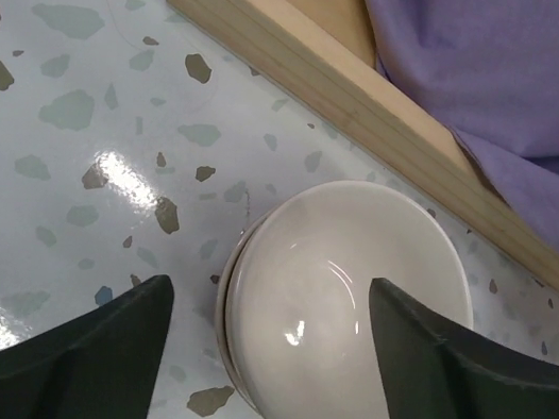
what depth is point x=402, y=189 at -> 29.4 cm.
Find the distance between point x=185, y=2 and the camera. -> 24.3 cm.
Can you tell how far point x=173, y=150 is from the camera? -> 24.2 cm.
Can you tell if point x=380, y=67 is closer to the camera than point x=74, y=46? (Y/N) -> N.
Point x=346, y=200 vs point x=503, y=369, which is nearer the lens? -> Point x=503, y=369.
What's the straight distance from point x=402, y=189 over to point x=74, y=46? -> 22.3 cm.
